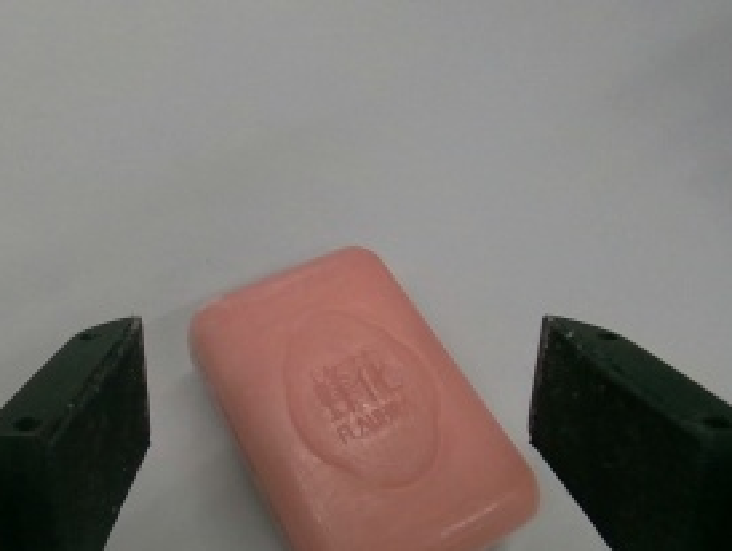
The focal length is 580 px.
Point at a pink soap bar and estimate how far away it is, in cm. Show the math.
Location: (391, 474)
Opposite edges: (257, 478), (463, 376)
Size in pixels = sqrt((463 - 257)^2 + (478 - 376)^2) = 230 px
True size ≈ 5.0 cm
Depth = focal length * true size / size in pixels = 580 * 5.0 / 230 = 12.6 cm
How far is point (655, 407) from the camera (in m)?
0.072
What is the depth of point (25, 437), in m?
0.065
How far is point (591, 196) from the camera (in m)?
0.197
